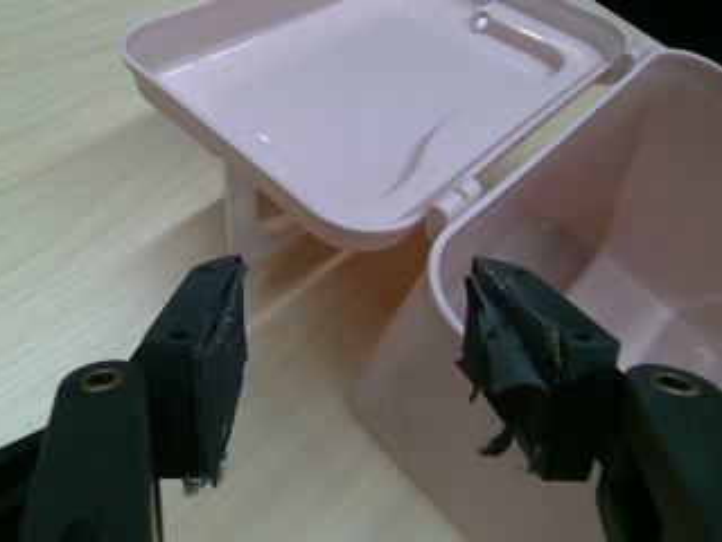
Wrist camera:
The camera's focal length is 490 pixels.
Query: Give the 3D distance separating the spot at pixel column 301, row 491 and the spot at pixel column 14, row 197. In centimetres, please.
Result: Just about 22.6 cm.
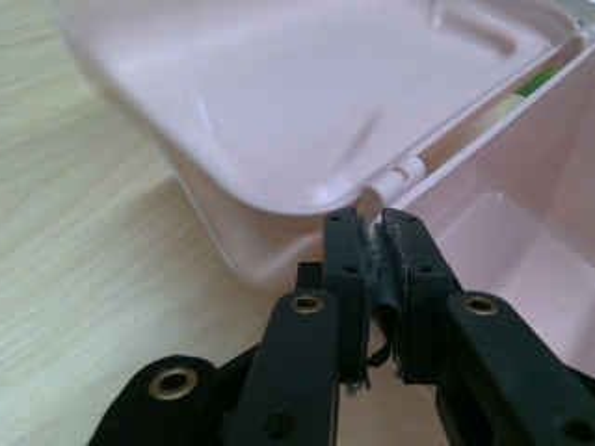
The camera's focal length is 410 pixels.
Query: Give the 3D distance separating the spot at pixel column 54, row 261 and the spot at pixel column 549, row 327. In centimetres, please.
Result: Just about 28.3 cm.
